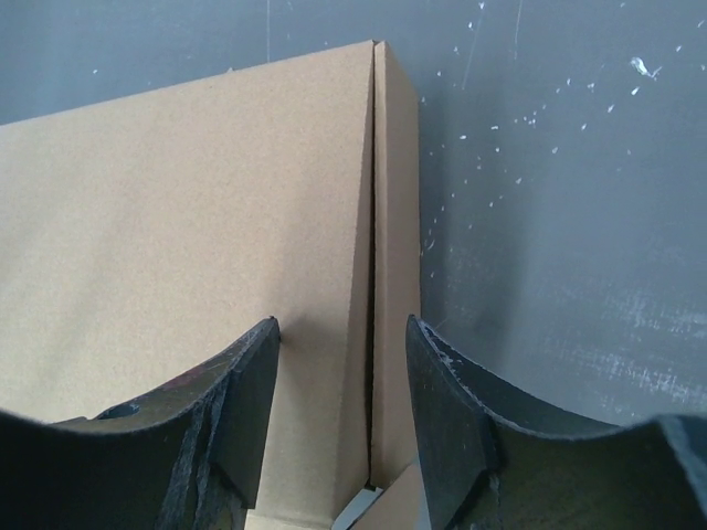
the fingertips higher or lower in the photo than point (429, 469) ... Higher.
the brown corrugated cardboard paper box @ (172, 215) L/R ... Left.
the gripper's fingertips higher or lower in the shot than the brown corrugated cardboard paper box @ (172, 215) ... Lower.
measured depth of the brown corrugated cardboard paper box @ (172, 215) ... 184 millimetres.
